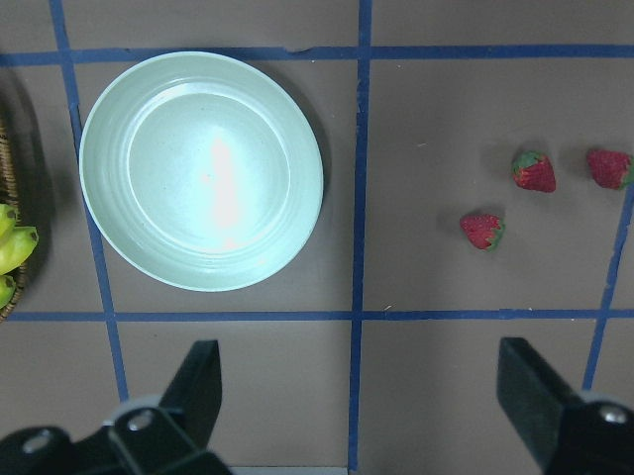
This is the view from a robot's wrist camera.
**Question:** How far is the strawberry at (482, 230) displaced sideways from the gripper fingers? In centimeters, please. Format: JSON Count left as positive.
**Answer:** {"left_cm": -11.7}

**Question:** how far forward along the tool axis is the strawberry at (482, 230) relative to the finger tips
In centimeters, please. Format: JSON
**Answer:** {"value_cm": 24.0}

